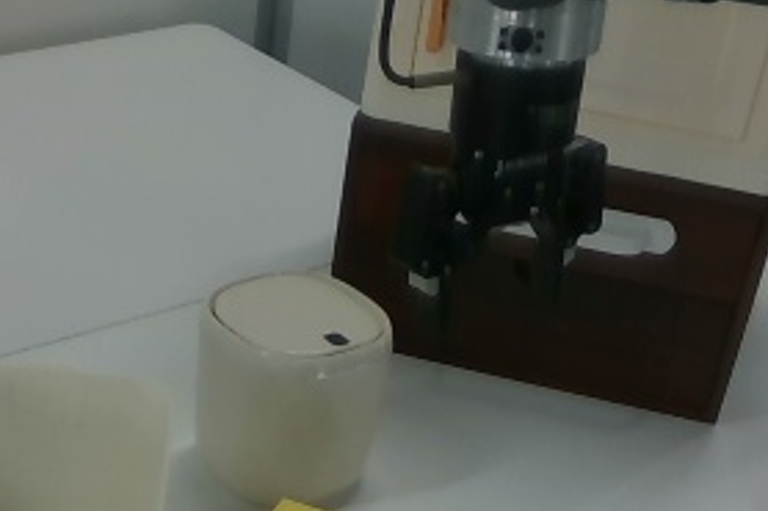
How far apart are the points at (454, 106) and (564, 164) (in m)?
0.084
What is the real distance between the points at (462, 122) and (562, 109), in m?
0.057
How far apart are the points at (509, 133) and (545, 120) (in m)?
0.021
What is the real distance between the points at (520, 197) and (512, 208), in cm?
0.8
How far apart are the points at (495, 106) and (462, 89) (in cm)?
2.6
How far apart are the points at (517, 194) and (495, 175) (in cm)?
2.4
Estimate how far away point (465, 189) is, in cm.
97.7
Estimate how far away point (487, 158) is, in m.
0.974
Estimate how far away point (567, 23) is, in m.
0.920
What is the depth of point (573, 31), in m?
0.924
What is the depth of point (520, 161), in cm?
99.0
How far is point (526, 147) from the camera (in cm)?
95.7
